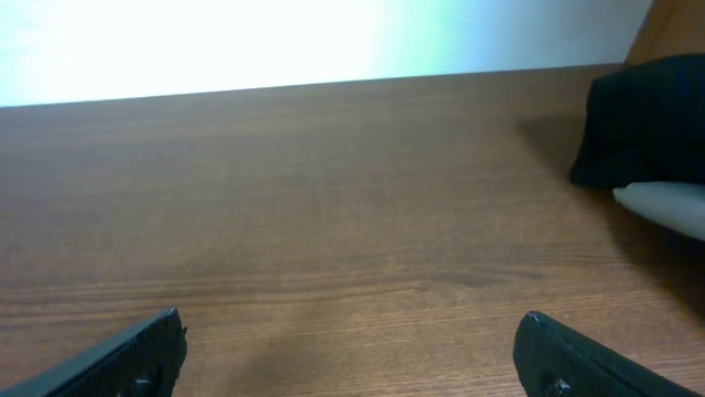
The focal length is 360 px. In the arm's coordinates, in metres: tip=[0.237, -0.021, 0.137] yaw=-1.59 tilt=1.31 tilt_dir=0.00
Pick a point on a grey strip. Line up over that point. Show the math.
Grey strip: pixel (666, 204)
Going straight down, the gripper lands: below the image
Offset right in the image ≈ 0.255 m
Offset up in the image ≈ 0.173 m
Image right, in the arm's axes = (cos(yaw), sin(yaw)) = (cos(-1.59), sin(-1.59)) = (-0.019, -1.000)
Image up, in the arm's axes = (-sin(yaw), cos(yaw)) = (1.000, -0.019)
Move = offset right × image right + offset up × image up = 0.255 × (-0.019, -1.000) + 0.173 × (1.000, -0.019) = (0.168, -0.258) m
New position = tip + move = (0.237, -0.021) + (0.168, -0.258) = (0.405, -0.279) m
Length of the move = √(0.168² + (-0.258)²) = 0.308 m
Lined up already (within 0.02 m)? 0.308 ≥ 0.02, so no
